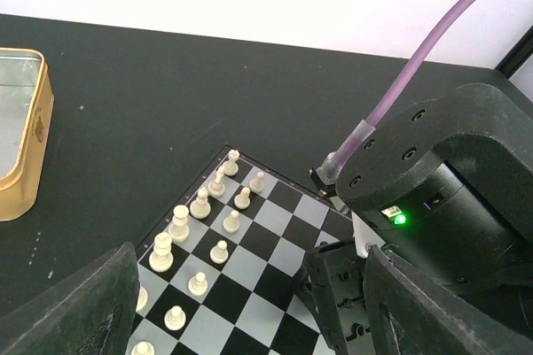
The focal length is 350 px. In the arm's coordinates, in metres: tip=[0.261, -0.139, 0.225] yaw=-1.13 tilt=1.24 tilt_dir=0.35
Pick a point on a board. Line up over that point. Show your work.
Board: pixel (250, 316)
Where the gripper would land: below the image
Offset right in the image ≈ 0.050 m
Offset up in the image ≈ 0.056 m
Image right, in the arm's axes = (cos(yaw), sin(yaw)) = (cos(-1.13), sin(-1.13)) = (0.427, -0.904)
Image up, in the arm's axes = (-sin(yaw), cos(yaw)) = (0.904, 0.427)
Move = offset right · image right + offset up · image up = 0.050 · (0.427, -0.904) + 0.056 · (0.904, 0.427) = (0.072, -0.021) m
Target = tip + move = (0.261, -0.139) + (0.072, -0.021) = (0.333, -0.160) m
Length of the move = √(0.072² + (-0.021)²) = 0.075 m
Lined up to begin with (within 0.02 m)? 0.075 ≥ 0.02, so no
